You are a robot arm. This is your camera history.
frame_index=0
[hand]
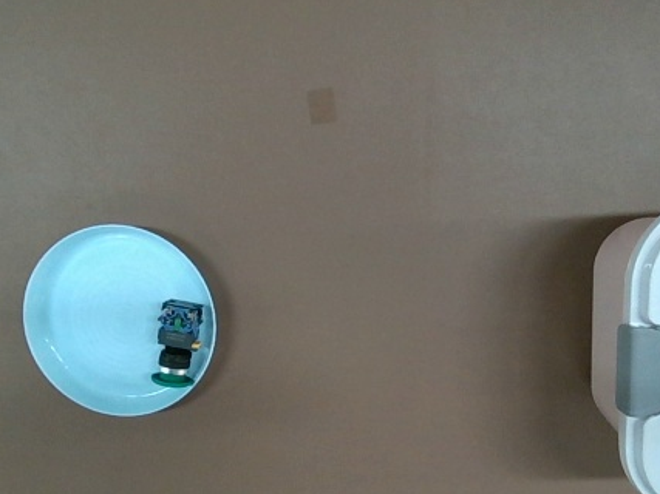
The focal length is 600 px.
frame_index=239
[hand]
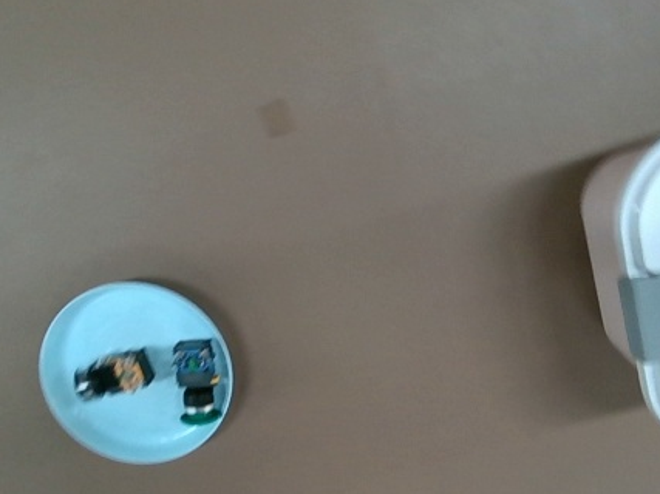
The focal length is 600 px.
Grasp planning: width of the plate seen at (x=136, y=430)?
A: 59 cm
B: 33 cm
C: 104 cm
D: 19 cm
D
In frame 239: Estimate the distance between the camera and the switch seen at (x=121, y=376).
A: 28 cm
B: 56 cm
B
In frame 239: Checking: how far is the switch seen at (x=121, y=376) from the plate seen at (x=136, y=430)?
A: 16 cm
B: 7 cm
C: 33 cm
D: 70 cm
B
